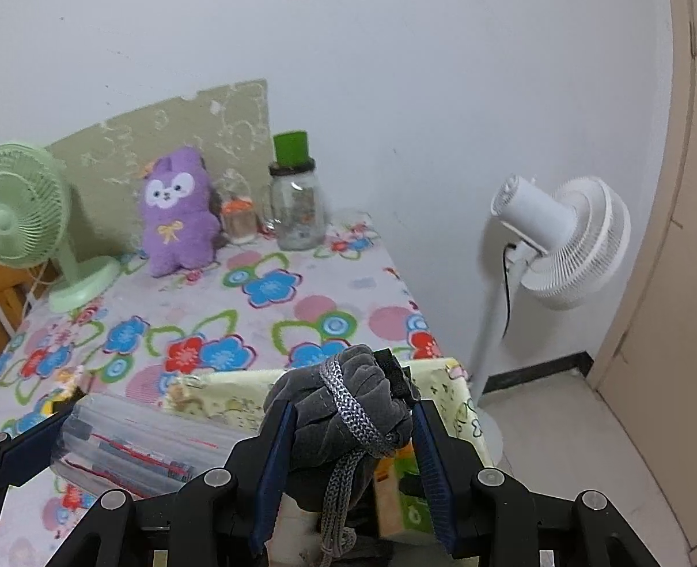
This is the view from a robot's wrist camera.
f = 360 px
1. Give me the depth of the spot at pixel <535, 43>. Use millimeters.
Its depth is about 545 millimeters.
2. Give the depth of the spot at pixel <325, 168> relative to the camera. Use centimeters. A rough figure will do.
I'd estimate 65 centimeters.
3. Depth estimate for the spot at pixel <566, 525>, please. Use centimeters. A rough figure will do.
Depth: 6 centimeters.
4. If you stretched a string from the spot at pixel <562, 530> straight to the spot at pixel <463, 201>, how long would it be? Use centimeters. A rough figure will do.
Close to 74 centimeters.
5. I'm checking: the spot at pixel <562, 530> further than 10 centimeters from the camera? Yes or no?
no
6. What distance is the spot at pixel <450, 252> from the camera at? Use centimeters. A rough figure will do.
79 centimeters.
